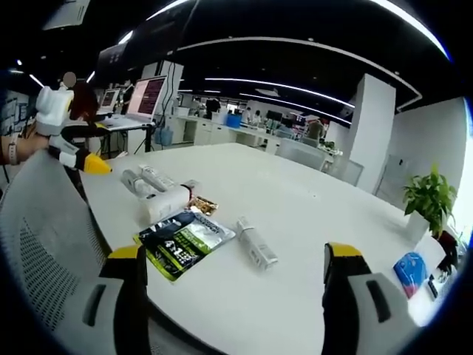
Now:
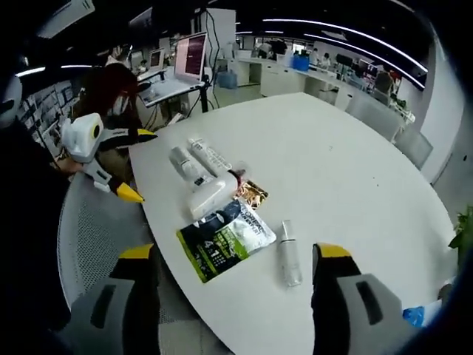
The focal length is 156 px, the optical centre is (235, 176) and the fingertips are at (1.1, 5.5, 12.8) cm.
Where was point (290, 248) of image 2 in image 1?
[251, 234]
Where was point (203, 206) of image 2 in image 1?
[161, 210]
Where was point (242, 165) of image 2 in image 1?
[192, 183]
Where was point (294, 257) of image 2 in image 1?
[258, 240]
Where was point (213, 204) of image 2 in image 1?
[170, 210]
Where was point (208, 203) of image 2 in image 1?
[166, 208]
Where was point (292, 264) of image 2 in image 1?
[258, 245]
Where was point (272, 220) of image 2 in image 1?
[227, 222]
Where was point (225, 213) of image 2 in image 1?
[180, 219]
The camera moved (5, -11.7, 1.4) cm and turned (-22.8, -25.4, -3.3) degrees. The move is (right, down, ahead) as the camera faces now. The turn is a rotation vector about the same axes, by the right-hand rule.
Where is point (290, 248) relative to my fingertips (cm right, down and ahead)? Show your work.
Same point in image 1: (251, 234)
Lens distortion: too large to triangulate
Depth ≈ 23.2 cm
Right of the camera ≈ 9.2 cm
Down from the camera ≈ 12.0 cm
From the fingertips = (right, down, depth) - fingertips = (9.2, 12.0, 23.2) - (1.1, 5.5, 12.8) = (8.1, 6.5, 10.4) cm
Between the fingers? no
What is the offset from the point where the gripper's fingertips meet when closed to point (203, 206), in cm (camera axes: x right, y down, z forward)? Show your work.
Same point in image 1: (161, 210)
Lens distortion: small
Without the rotation = (161, 210) rotated by (22.8, 25.4, 3.3) degrees = (236, 144)
Shift in y = 144 - 206 = -62 px
Pixels from centre = 144 - 176 = -32 px
Depth = (focal length × move down - pixels from centre × move ahead) / shift = (156 × (-11.7) - (-32) × 1.4) / (-62) = (-1825.2 - (-44.8)) / (-62) = -1780.4 / (-62) = 28.7 cm
Right of the camera ≈ -6.0 cm
Down from the camera ≈ 5.7 cm
From the fingertips = (right, down, depth) - fingertips = (-6.0, 5.7, 28.7) - (1.1, 5.5, 12.8) = (-7.1, 0.2, 15.9) cm
Between the fingers? no
